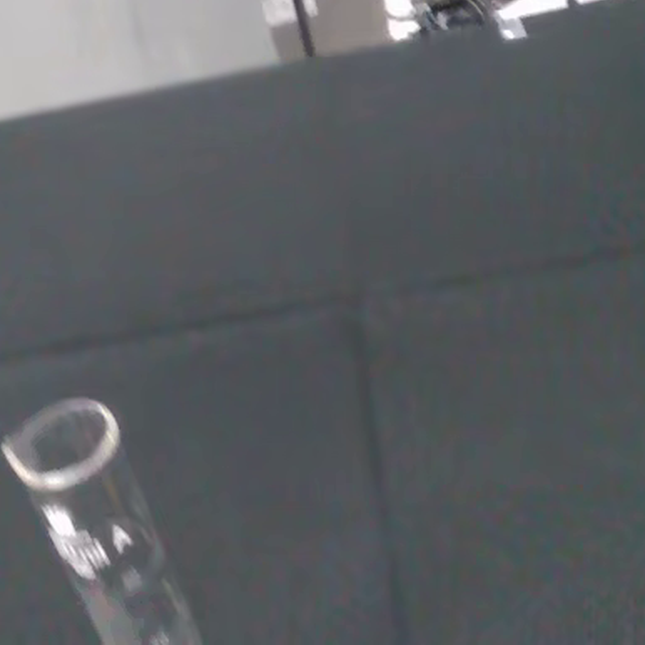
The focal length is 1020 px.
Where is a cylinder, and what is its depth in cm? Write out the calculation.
Position in the image: (97, 545)
Edge pixels: (56, 551), (151, 514)
Size in pixels = √((151 - 56)² + (551 - 514)²) = 102 px
Physical size ≈ 2.6 cm
Distance = focal length · physical size / size in pixels = 1020 · 2.6 / 102 = 26.0 cm
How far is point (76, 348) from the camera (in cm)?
62.3
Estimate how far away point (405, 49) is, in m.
0.860
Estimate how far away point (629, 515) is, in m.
0.448
